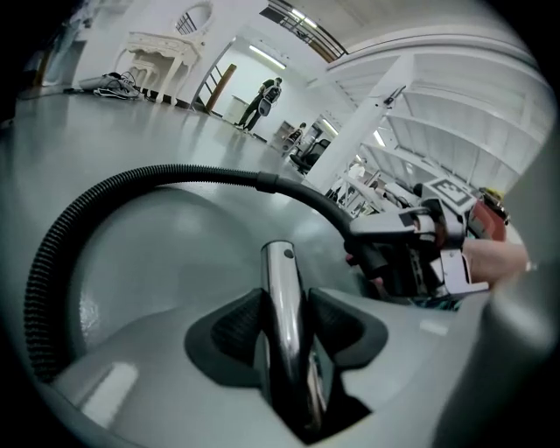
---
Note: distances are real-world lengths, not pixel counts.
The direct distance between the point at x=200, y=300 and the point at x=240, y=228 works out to 0.147 metres.
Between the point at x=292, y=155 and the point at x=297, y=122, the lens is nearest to the point at x=292, y=155.
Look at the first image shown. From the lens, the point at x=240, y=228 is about 0.245 metres away.
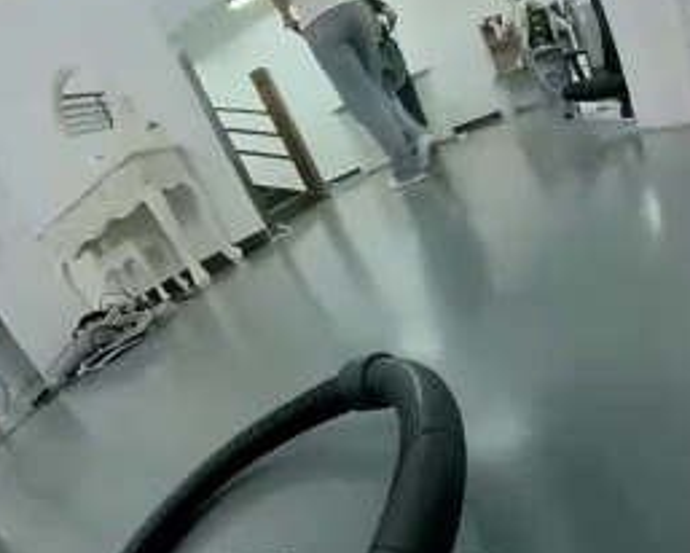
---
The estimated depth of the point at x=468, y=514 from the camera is 0.246 metres.
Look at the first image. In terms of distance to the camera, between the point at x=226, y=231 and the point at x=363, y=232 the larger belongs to the point at x=226, y=231.
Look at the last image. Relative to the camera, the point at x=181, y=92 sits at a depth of 2.205 metres.
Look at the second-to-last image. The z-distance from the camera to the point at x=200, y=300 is 0.119 metres.
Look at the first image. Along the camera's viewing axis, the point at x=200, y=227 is 0.191 metres out.
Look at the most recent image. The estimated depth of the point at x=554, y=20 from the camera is 3.138 metres.
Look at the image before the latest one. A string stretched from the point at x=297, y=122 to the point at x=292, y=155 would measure 2.832 metres.
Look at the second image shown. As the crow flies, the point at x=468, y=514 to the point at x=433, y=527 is 0.149 metres.
